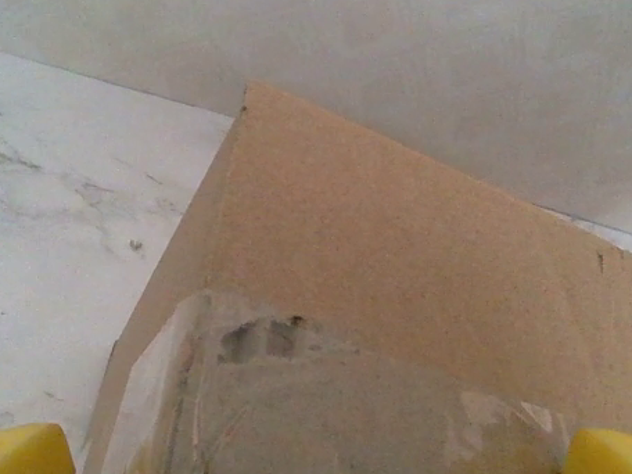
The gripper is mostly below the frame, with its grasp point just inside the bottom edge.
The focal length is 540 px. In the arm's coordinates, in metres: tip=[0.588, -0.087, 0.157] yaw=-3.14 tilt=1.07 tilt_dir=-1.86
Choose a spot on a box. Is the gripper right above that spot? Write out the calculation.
Box: at (336, 262)
Going straight down, the gripper lands at: (316, 456)
Gap right in the picture ~ -0.010 m (measured in the arm's xy plane; from this camera angle, the point appears right of the landing spot)
Gap up in the picture ~ 0.024 m
Picture right, in the arm's axes = (cos(yaw), sin(yaw)) = (cos(-3.14), sin(-3.14)) = (-1.000, -0.002)
Picture up, in the arm's axes = (-sin(yaw), cos(yaw)) = (0.002, -1.000)
Move = gap right * picture right + gap up * picture up = -0.010 * (-1.000, -0.002) + 0.024 * (0.002, -1.000) = (0.010, -0.024) m
New position = tip + move = (0.588, -0.087) + (0.010, -0.024) = (0.598, -0.111) m
Distance to move = sqrt(0.010**2 + (-0.024)**2) = 0.026 m
Lined up (within 0.02 m)? 0.026 >= 0.02, so no
